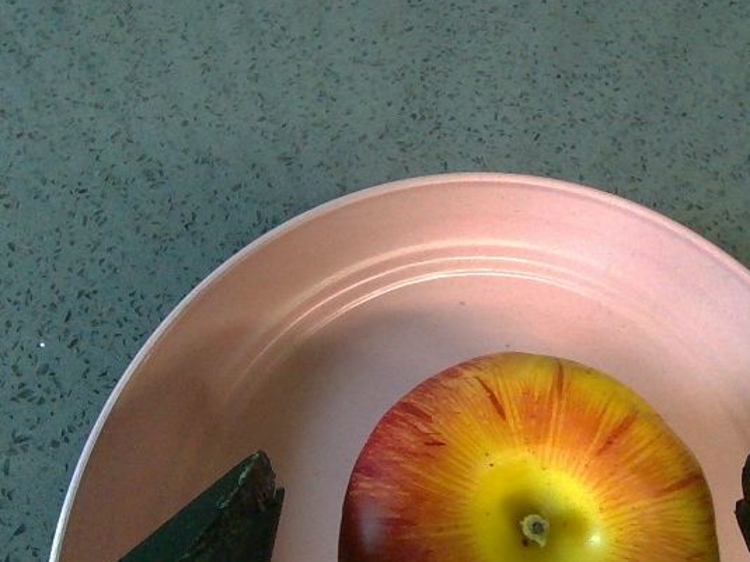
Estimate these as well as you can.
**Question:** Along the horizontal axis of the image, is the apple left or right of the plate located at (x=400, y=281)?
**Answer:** right

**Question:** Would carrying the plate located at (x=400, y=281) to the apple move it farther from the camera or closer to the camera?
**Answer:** closer

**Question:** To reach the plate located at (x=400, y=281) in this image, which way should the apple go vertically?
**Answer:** up

